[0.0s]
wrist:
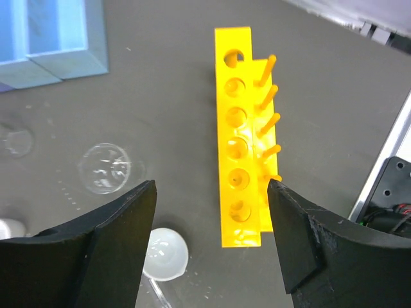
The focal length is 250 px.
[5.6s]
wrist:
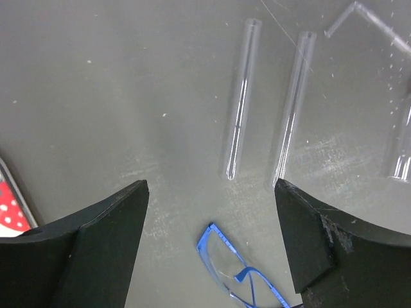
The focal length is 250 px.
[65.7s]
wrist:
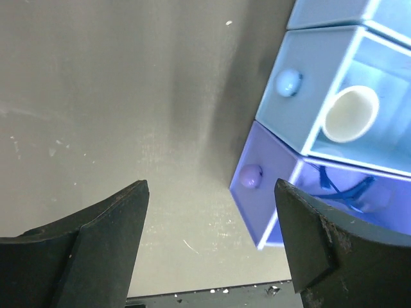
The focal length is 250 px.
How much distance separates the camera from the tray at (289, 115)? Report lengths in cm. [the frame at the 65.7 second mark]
17.2 cm.
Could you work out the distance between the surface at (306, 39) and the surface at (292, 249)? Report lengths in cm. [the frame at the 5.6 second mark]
It's about 24.4 cm.
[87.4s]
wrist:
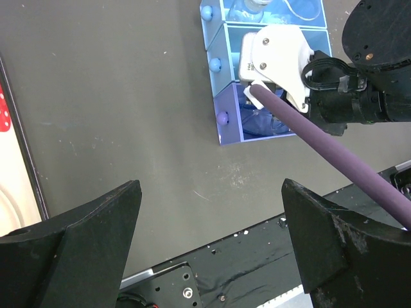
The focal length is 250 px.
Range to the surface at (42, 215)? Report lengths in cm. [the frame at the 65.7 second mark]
It's roughly 21.5 cm from the lens.
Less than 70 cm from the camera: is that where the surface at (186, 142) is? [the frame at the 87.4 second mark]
Yes.
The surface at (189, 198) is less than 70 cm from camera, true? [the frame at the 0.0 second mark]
Yes.
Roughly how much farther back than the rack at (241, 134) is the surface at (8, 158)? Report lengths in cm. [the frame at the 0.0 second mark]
The gap is 11.0 cm.
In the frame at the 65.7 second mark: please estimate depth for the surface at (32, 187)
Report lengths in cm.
20.3 cm.
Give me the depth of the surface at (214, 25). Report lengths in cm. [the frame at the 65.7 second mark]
Its depth is about 18.3 cm.
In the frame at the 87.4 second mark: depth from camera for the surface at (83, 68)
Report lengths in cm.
Roughly 32.9 cm from the viewpoint.
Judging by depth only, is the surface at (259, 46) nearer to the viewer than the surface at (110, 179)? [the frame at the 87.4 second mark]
Yes.
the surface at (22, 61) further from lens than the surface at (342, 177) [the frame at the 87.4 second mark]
No.
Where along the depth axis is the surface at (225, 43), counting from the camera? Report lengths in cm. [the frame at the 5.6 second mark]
28.0 cm.
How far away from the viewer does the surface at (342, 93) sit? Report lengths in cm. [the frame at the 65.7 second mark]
Around 18.0 cm.
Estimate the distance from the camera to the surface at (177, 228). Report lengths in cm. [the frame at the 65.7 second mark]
The camera is 25.3 cm from the surface at (177, 228).
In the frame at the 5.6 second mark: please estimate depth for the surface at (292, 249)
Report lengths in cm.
11.8 cm or so.
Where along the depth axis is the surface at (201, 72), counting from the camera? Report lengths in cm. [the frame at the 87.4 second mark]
37.9 cm from the camera.
